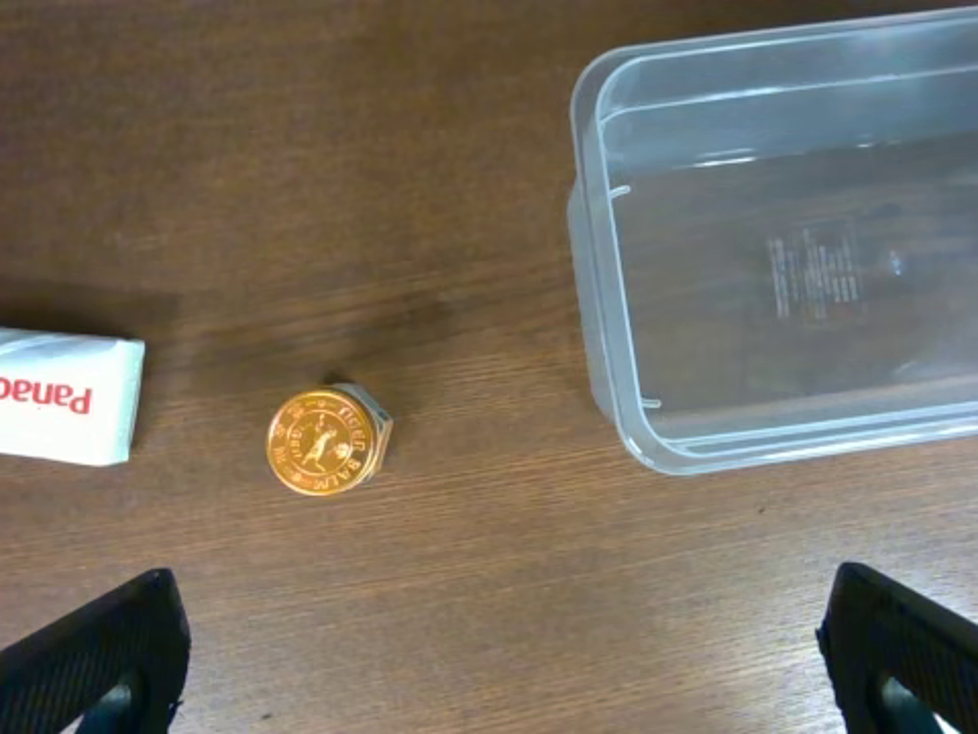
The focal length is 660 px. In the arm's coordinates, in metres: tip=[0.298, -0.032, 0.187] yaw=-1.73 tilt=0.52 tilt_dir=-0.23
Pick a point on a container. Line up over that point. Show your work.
Container: pixel (860, 190)
Where the gripper would land: (490, 475)
Gap right in the picture ≈ 0.171 m
Gap up in the picture ≈ 0.134 m
Picture right, in the arm's axes = (cos(yaw), sin(yaw)) = (cos(-1.73), sin(-1.73)) = (-0.159, -0.987)
Picture up, in the arm's axes = (-sin(yaw), cos(yaw)) = (0.987, -0.159)
Move = gap right × picture right + gap up × picture up = 0.171 × (-0.159, -0.987) + 0.134 × (0.987, -0.159) = (0.105, -0.190) m
Target = tip + move = (0.298, -0.032) + (0.105, -0.190) = (0.403, -0.222) m
Distance to move = √(0.105² + (-0.190)²) = 0.217 m
Lined up to begin with (within 0.02 m)? 0.217 ≥ 0.02, so no
